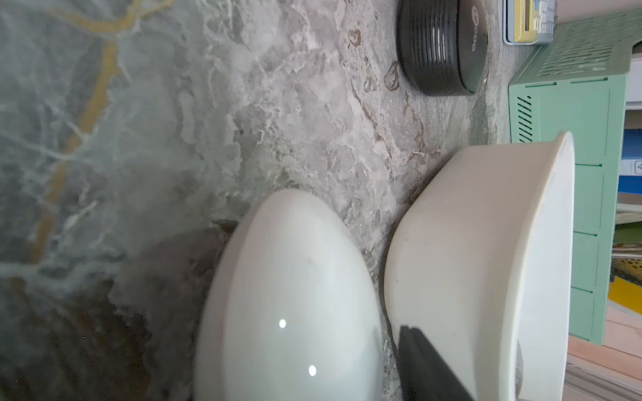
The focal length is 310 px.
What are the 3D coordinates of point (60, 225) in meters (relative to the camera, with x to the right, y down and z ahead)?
(-0.057, 0.005, 0.070)

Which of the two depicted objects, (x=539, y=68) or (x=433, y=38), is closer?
(x=433, y=38)

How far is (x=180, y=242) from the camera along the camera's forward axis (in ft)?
0.294

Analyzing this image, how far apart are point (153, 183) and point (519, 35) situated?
32.8cm

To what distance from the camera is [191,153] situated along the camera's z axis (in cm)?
8.8

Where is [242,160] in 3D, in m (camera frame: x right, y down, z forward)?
(-0.025, -0.012, 0.099)

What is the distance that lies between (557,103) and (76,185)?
369 millimetres

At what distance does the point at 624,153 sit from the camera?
0.958 feet

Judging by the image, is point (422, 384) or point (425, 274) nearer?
point (422, 384)

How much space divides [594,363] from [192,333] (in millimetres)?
859

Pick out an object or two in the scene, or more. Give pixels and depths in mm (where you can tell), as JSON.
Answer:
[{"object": "storage box", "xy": [458, 254], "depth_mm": 134}, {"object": "white mouse", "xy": [287, 316]}]

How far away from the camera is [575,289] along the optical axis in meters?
0.376

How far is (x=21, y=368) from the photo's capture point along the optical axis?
7.0 cm

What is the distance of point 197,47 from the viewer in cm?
8.4

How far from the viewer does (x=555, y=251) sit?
24.6 cm

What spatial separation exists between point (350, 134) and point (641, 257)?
417 mm

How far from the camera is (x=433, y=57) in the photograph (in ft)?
0.476

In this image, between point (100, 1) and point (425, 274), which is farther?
point (425, 274)
